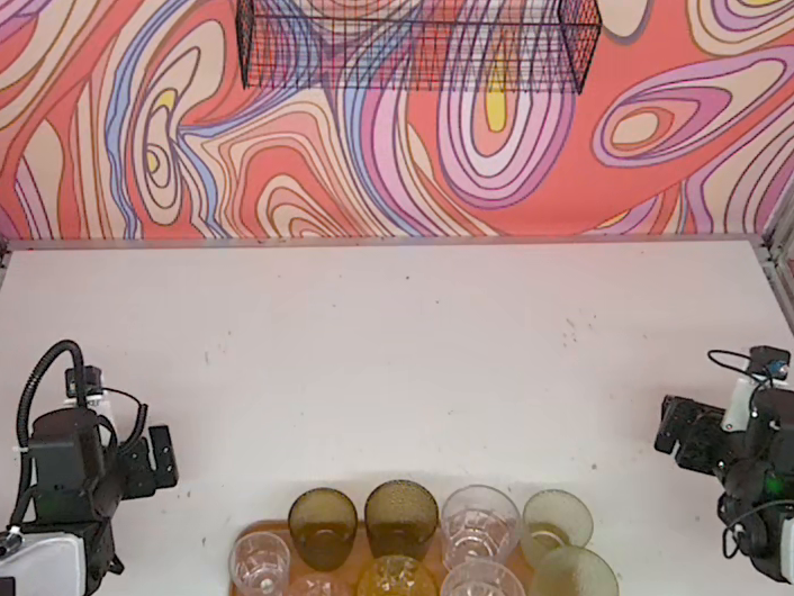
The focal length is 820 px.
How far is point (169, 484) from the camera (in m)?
0.88
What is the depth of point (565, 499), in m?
0.88
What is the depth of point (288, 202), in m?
1.22
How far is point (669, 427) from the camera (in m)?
0.88
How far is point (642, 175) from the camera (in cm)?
119.0
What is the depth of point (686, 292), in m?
1.17
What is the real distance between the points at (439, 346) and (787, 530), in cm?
52.1
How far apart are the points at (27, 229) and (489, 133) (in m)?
0.70
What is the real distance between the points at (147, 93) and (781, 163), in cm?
88.9
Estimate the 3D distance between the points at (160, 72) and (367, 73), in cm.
26.6
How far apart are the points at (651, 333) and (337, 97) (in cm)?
53.4
